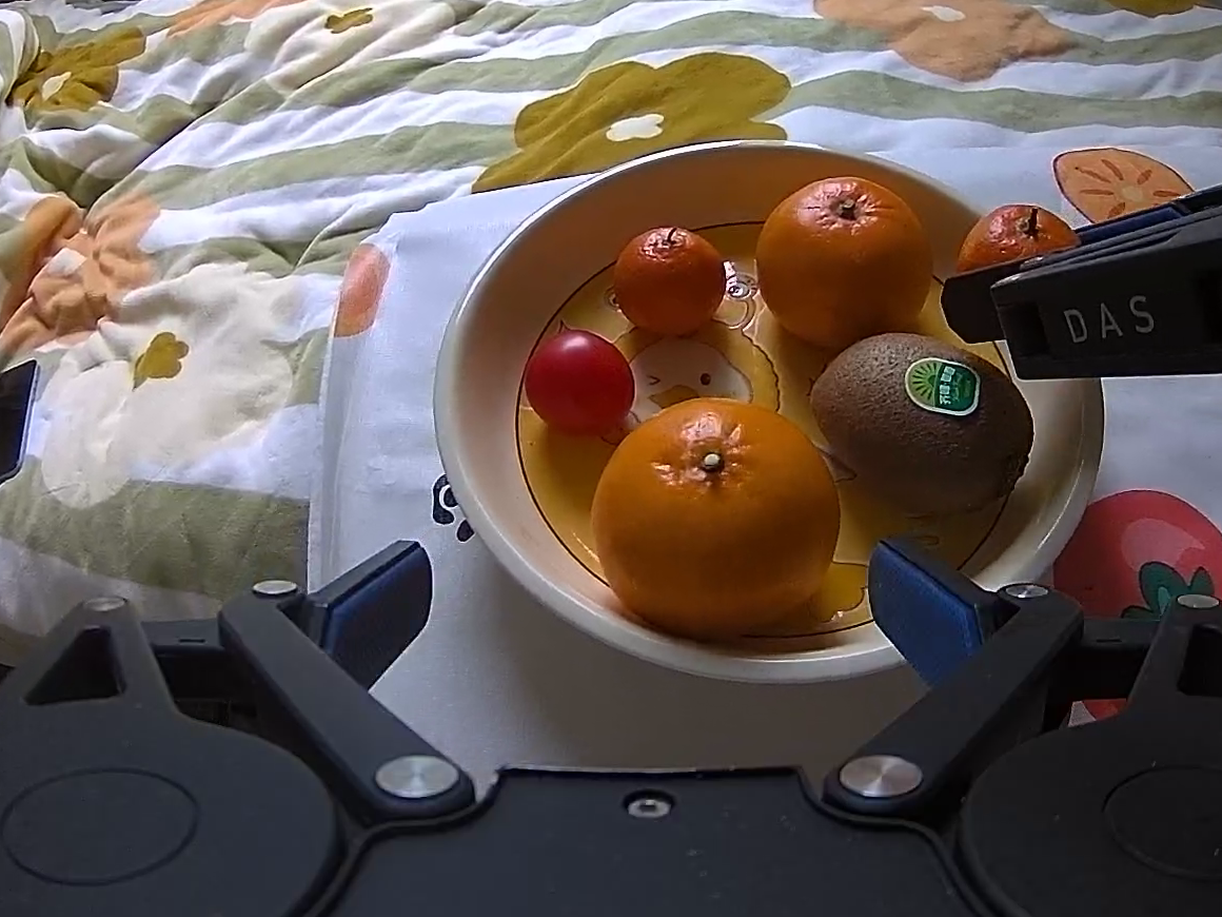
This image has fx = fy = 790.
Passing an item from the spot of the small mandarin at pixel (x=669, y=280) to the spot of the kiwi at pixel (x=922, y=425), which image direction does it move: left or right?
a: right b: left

a

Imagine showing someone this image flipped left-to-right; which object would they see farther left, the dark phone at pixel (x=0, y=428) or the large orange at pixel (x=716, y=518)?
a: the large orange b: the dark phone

a

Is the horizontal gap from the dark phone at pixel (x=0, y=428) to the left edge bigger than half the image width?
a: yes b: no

b

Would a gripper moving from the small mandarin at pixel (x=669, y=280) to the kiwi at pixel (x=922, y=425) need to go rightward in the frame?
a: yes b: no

a

